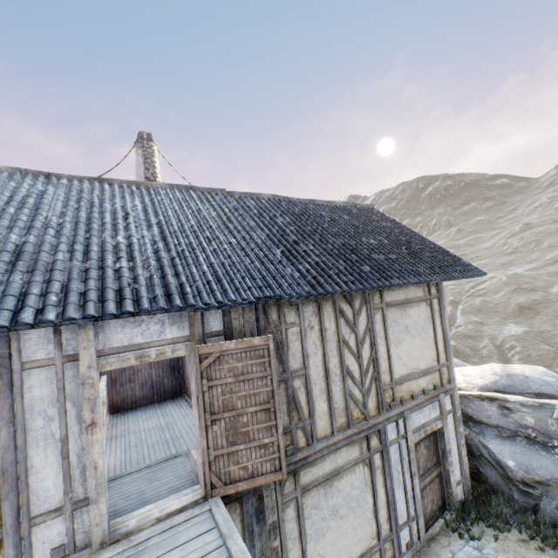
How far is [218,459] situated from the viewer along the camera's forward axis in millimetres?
4098

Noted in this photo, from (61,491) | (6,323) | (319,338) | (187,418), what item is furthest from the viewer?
(187,418)

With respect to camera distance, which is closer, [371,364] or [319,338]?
[319,338]

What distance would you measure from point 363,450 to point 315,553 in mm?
1884

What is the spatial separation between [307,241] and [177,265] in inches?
125

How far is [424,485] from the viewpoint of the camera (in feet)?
21.3

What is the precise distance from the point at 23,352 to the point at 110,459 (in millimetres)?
3630

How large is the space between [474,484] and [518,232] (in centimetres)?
6617

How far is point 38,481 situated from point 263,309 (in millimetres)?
3534

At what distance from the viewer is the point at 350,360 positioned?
5746 millimetres

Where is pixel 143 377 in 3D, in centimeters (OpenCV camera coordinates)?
(-414, 302, 852)

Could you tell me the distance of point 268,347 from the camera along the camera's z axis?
4406 millimetres

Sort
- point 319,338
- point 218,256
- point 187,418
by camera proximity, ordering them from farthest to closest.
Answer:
1. point 187,418
2. point 319,338
3. point 218,256

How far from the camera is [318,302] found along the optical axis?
5457 mm

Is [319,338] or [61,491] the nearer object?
[61,491]

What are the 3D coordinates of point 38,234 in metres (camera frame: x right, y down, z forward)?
(-3.60, -0.67, 4.18)

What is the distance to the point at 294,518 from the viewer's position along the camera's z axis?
15.7 ft

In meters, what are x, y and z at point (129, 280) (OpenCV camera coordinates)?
(-2.04, 0.02, 3.80)

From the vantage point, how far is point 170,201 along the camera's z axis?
20.9ft

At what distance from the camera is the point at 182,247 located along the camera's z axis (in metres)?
4.79

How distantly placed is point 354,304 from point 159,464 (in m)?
4.91

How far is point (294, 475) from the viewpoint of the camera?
4.86 meters

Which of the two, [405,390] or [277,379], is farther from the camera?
[405,390]
